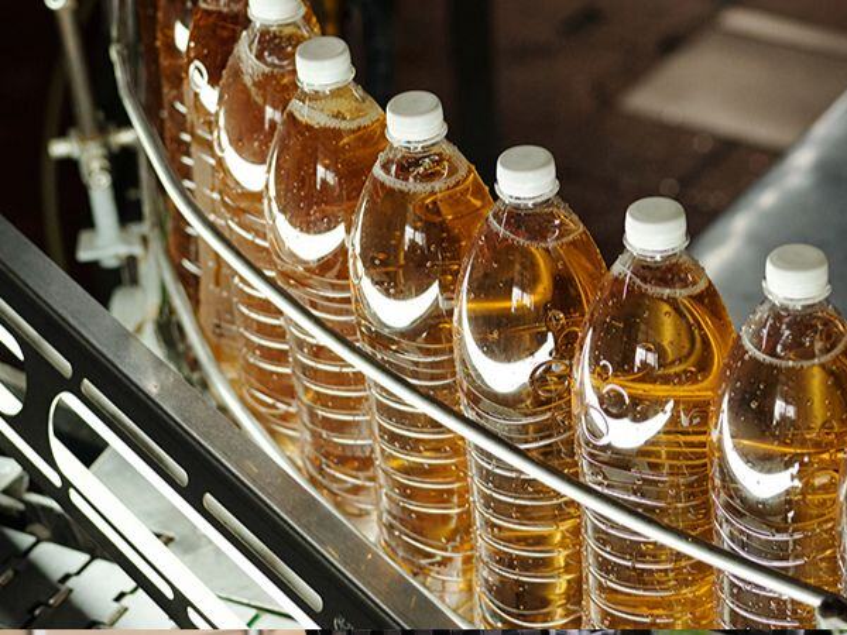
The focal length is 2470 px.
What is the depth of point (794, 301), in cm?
118.5
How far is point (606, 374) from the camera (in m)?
1.244
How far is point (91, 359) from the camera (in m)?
1.328
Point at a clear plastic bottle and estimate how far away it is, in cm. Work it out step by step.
Pixel: (417, 336)
Edges: (408, 95), (425, 586)
Span in pixels = sqrt((425 - 408)^2 + (586 - 95)^2) = 491 px
Real span ≈ 26.7 cm
Depth = focal length * real span / span in pixels = 2470 * 26.7 / 491 = 134.3 cm
